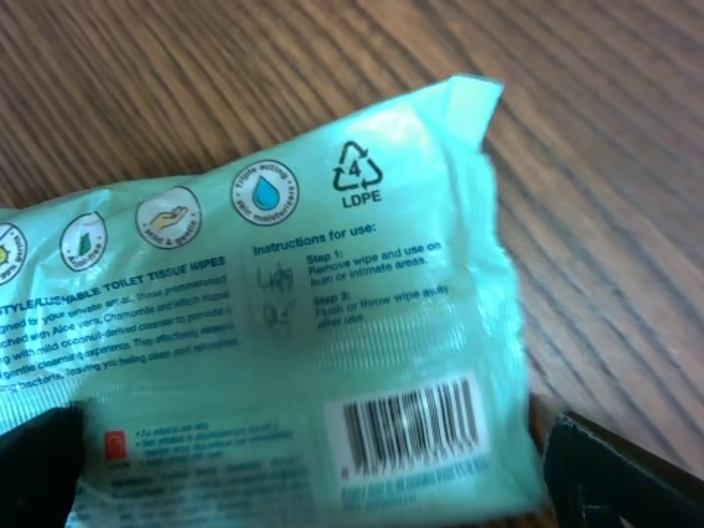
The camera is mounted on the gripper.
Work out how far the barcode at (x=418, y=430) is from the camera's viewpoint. 9.7 cm
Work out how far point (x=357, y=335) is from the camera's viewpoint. 9.7 cm
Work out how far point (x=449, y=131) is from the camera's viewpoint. 10.6 cm
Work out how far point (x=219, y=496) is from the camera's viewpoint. 9.5 cm
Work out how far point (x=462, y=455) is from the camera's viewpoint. 9.8 cm
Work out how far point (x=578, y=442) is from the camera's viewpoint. 8.8 cm
